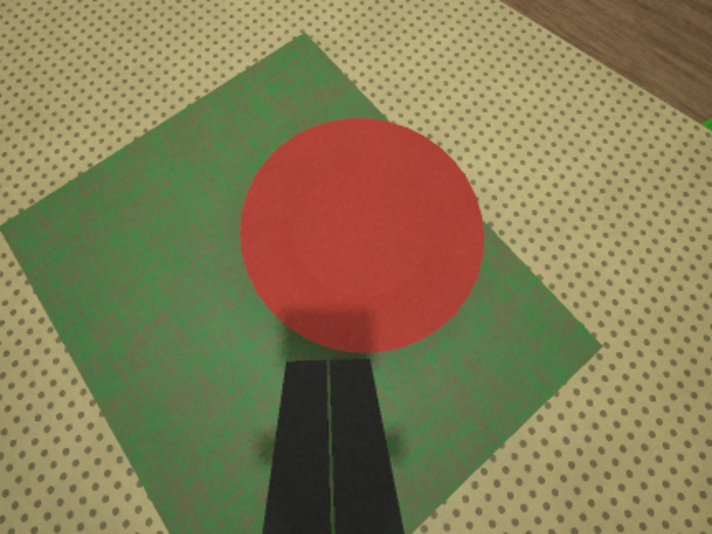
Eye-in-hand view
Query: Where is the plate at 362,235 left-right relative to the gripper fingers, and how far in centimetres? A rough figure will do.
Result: Probably 4 centimetres to the right.
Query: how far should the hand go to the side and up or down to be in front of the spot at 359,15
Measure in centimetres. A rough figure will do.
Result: About 4 centimetres to the right and 16 centimetres up.
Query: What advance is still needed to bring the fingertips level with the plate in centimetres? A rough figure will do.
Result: Roughly 26 centimetres.
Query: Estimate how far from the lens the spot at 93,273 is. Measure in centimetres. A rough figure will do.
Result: About 35 centimetres from the camera.
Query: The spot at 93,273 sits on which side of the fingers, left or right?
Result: Left, that's it.
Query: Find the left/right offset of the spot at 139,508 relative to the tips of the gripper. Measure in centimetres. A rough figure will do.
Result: Looks like 14 centimetres to the left.
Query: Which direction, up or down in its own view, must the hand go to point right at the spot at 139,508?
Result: Move the hand down.
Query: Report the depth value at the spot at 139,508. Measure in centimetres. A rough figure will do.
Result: That's 30 centimetres.
